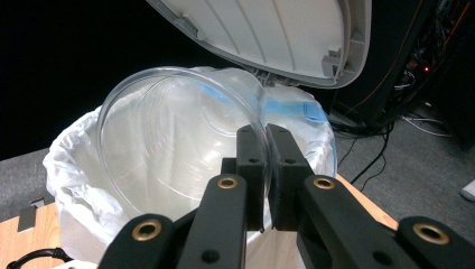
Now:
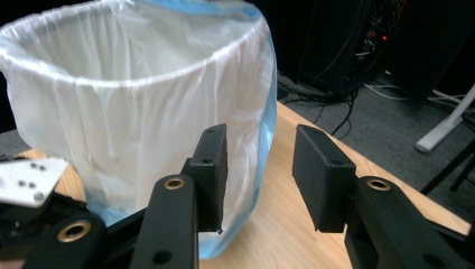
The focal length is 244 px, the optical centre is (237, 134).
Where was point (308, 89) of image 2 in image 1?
[341, 119]
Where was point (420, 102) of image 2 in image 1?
[468, 142]
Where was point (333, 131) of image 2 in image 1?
[366, 167]
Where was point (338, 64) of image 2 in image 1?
[375, 97]
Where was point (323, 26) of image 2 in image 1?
hidden
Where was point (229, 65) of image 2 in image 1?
hidden
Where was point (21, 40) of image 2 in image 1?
[74, 148]
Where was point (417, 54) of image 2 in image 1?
[465, 90]
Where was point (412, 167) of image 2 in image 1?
[458, 217]
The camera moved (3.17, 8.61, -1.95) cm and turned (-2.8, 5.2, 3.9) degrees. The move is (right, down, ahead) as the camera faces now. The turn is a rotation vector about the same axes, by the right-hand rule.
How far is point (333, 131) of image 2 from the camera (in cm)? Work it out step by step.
Same point in image 1: (366, 167)
Lens distortion: small
Without the rotation = (366, 167) rotated by (2.8, -5.2, -3.9) degrees = (340, 146)
Shift in y = 146 - 131 = 15 px
Pixels from centre = 146 - 134 = 12 px
Depth = (focal length × move down - pixels from centre × move ahead) / shift = (244 × 8.61 - 12 × (-1.95)) / 15 = (2100.84 - (-23.4)) / 15 = 2124.24 / 15 = 141.6 cm
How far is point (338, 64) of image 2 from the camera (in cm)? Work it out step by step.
Same point in image 1: (375, 97)
Lens distortion: small
Without the rotation = (375, 97) rotated by (2.8, -5.2, -3.9) degrees = (345, 78)
Shift in y = 78 - 64 = 14 px
Pixels from centre = 78 - 134 = -56 px
Depth = (focal length × move down - pixels from centre × move ahead) / shift = (244 × 8.61 - (-56) × (-1.95)) / 14 = (2100.84 - 109.2) / 14 = 1991.64 / 14 = 142.3 cm
